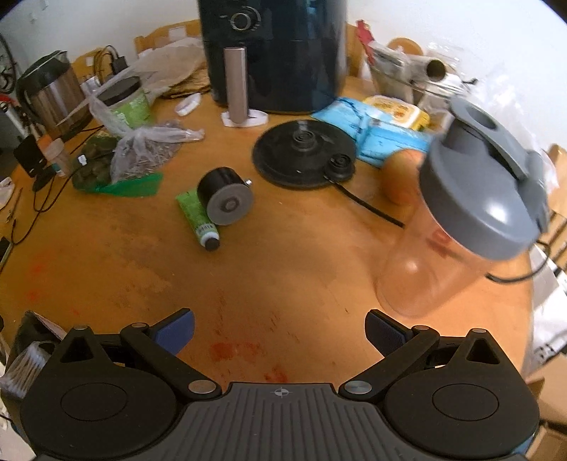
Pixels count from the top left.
What depth does the camera see point (234, 442) at? -> approx. 40 millimetres
So how far is point (83, 112) from point (234, 442)? -> approx. 826 millimetres
What's the camera's distance to point (385, 198)? -> approx. 330 millimetres
